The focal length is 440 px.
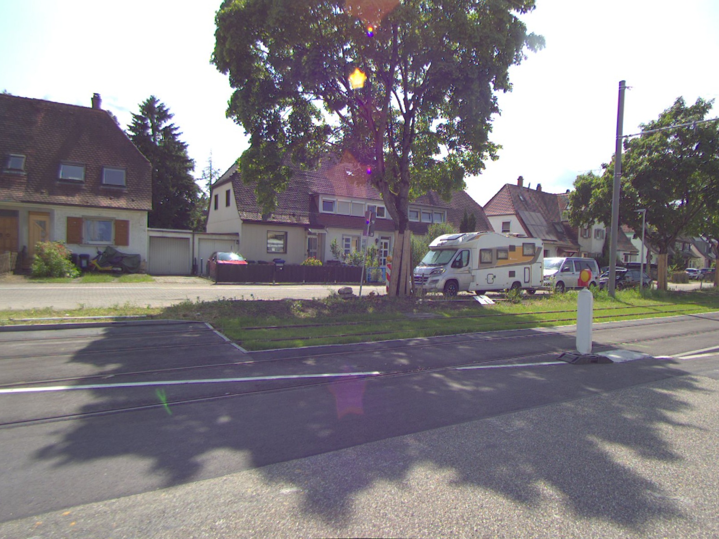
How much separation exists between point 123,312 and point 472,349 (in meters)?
7.98

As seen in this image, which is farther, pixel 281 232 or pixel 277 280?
pixel 281 232

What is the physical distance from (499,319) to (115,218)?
69.8 feet

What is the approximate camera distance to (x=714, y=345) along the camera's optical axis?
29.5 ft

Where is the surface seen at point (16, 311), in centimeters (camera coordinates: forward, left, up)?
(1041, 797, -94)

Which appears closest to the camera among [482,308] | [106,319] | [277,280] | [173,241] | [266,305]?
[106,319]

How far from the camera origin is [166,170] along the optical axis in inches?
2481

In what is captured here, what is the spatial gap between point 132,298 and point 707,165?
30411mm

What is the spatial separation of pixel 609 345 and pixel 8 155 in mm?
28361

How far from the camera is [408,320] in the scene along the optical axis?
11.3 m

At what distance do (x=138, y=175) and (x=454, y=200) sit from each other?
83.9 ft

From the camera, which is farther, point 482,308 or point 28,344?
point 482,308

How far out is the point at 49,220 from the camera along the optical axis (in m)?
22.9

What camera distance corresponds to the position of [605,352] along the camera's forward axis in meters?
7.98

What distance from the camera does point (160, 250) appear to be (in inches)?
1027

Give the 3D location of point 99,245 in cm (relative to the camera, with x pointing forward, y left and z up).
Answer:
(2401, 1393, 123)

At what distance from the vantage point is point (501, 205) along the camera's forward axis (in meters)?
45.4

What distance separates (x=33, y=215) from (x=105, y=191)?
11.5ft

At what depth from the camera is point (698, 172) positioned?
28.5 meters

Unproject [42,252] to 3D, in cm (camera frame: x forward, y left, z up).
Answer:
(1929, 1368, 72)

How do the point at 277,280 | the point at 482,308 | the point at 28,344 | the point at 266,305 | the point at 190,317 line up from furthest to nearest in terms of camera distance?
the point at 277,280 → the point at 482,308 → the point at 266,305 → the point at 190,317 → the point at 28,344

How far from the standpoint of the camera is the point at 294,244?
29.4 m

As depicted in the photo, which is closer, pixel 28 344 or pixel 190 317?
pixel 28 344
